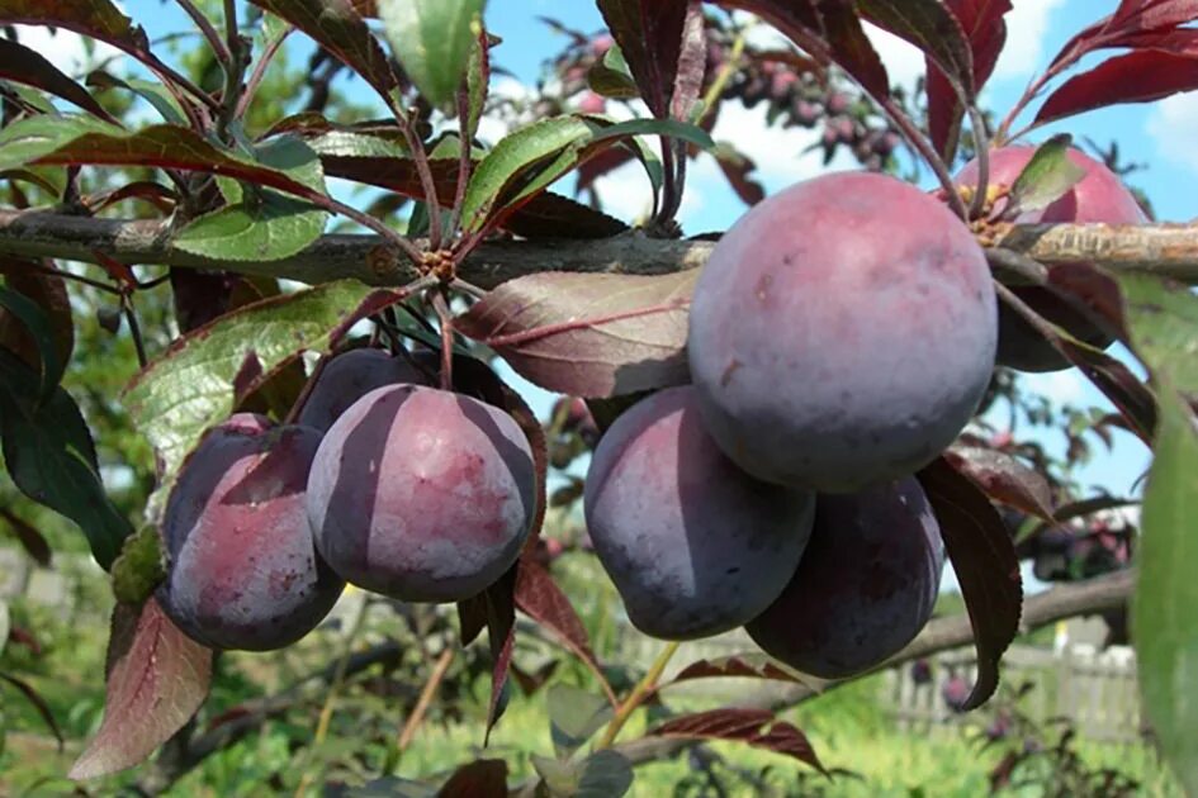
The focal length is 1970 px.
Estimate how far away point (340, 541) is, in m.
0.348
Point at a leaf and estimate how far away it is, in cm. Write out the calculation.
Location: (226, 354)
Edges: (137, 424), (391, 290)
Size in pixels = sqrt((391 - 137)**2 + (424 - 290)**2) = 287 px
Actual size ~ 4.9 cm
Depth = focal length * actual size / size in pixels = 1970 * 4.9 / 287 = 33.6 cm
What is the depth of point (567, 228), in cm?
40.1
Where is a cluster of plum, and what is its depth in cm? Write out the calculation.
Location: (817, 421)
Edges: (676, 637), (1011, 147)
Size in pixels = sqrt((1011 - 676)**2 + (637 - 147)**2) = 594 px
Actual size ~ 9.4 cm
Depth = focal length * actual size / size in pixels = 1970 * 9.4 / 594 = 31.2 cm
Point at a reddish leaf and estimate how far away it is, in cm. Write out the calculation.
Location: (979, 566)
Edges: (946, 460), (997, 685)
Size in pixels = sqrt((997 - 946)**2 + (685 - 460)**2) = 231 px
Actual size ~ 4.3 cm
Depth = focal length * actual size / size in pixels = 1970 * 4.3 / 231 = 36.7 cm
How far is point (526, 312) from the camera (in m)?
0.352
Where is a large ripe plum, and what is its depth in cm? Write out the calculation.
Location: (842, 333)
Edges: (751, 473), (933, 199)
Size in pixels = sqrt((933 - 751)**2 + (473 - 199)**2) = 329 px
Actual size ~ 5.0 cm
Depth = focal length * actual size / size in pixels = 1970 * 5.0 / 329 = 29.9 cm
